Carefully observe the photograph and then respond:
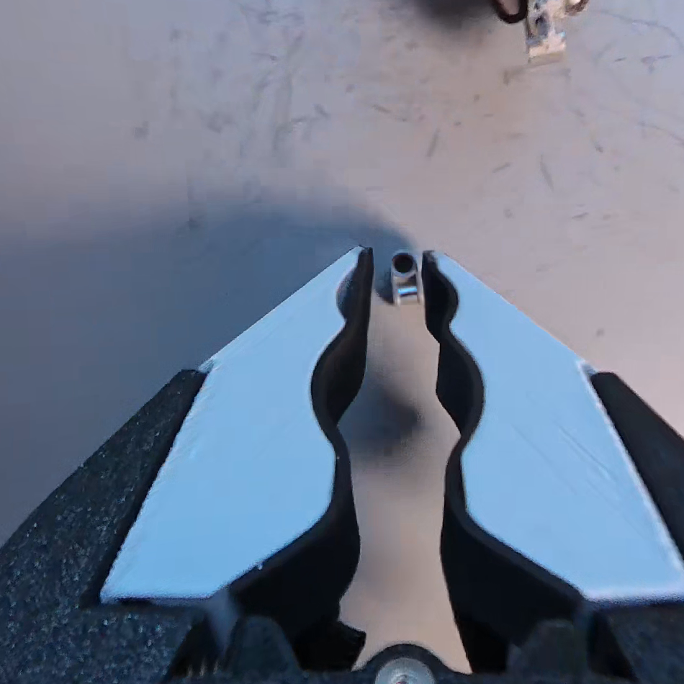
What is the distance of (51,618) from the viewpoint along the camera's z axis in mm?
66

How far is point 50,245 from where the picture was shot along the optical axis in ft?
0.579

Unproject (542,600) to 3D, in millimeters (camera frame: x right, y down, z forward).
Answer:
(23, 29, 65)

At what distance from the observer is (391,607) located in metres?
0.162

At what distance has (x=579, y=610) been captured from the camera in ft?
0.201

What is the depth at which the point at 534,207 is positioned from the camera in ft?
0.505

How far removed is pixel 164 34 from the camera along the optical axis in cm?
17.0

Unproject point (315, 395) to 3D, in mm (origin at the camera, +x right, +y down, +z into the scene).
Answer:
(-3, 8, 93)

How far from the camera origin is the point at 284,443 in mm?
85

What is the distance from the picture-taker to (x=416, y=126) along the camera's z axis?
159 millimetres

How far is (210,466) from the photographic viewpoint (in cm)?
8.2
